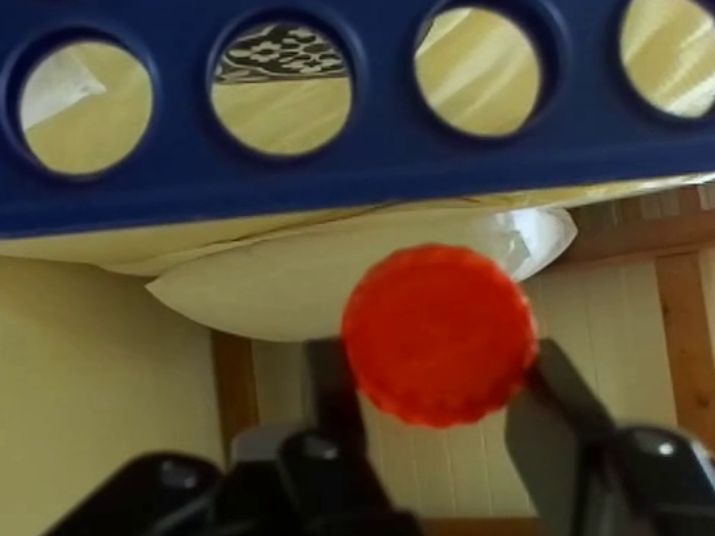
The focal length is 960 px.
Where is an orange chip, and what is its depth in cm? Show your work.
Pixel: (436, 321)
Endpoints: (350, 362), (528, 308)
Apparent size = sqrt((528 - 350)^2 + (362 - 308)^2) = 186 px
True size: about 3.0 cm
Distance = focal length * true size / apparent size = 960 * 3.0 / 186 = 15.5 cm
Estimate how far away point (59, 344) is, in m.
1.803
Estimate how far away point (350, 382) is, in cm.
14.7
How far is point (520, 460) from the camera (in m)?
0.163
